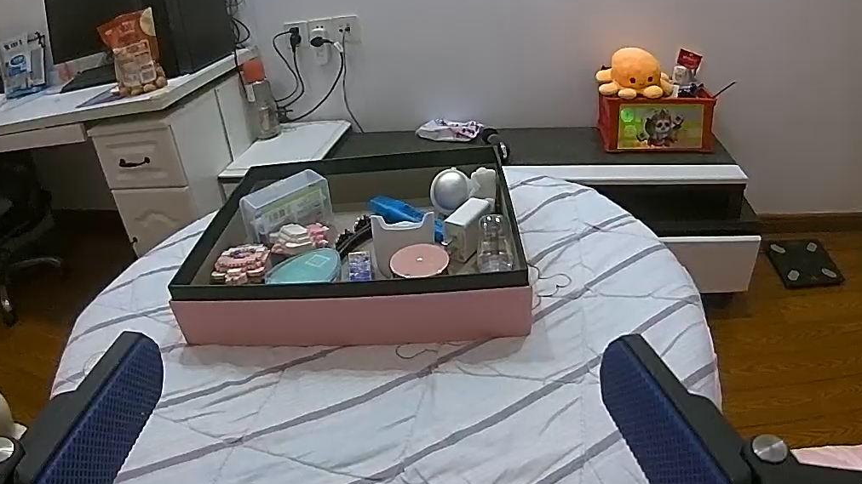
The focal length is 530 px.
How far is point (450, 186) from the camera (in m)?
0.523
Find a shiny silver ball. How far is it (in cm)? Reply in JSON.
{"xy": [450, 190], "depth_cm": 52.3}
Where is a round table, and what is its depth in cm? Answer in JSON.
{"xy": [388, 468], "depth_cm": 28.3}
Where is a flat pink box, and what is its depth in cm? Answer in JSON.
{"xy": [354, 318], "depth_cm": 38.1}
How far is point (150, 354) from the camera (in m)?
0.103
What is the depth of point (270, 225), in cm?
50.6
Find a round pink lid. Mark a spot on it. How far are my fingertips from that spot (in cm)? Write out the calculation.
Where the fingertips would meet: at (382, 335), depth: about 12.9 cm
Round pink lid: at (416, 261), depth: about 38.7 cm
Ahead = object depth - fingertip depth = 38.7 - 12.9 = 25.8 cm
Right of the fingertips: about 2.7 cm
Down from the fingertips: about 1.6 cm
Total distance = sqrt(ahead^2 + right^2 + down^2) = sqrt(25.8^2 + 2.7^2 + 1.6^2) = 26.0 cm
